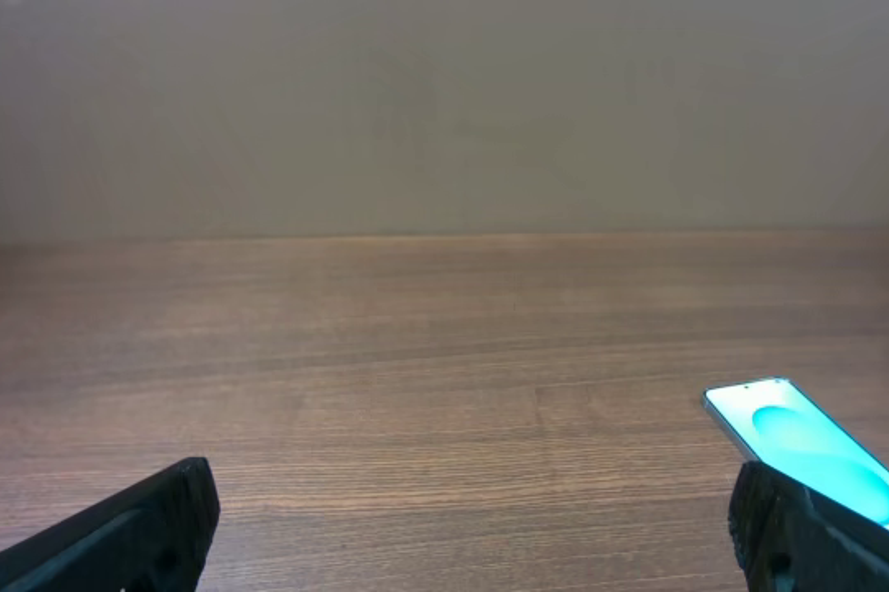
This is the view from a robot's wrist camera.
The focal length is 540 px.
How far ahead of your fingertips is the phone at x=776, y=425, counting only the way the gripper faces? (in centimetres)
Estimated 20.1 centimetres.
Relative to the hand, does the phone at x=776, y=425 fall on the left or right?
Right, as far as I can tell.
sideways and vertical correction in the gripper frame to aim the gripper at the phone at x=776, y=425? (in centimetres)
The gripper should go 18.9 centimetres right and 15.2 centimetres down.
